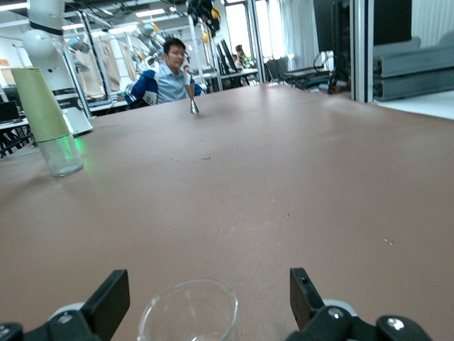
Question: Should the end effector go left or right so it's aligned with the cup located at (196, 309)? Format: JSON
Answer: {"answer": "left"}

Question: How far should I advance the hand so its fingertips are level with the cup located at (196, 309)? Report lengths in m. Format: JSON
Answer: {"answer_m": 0.044}

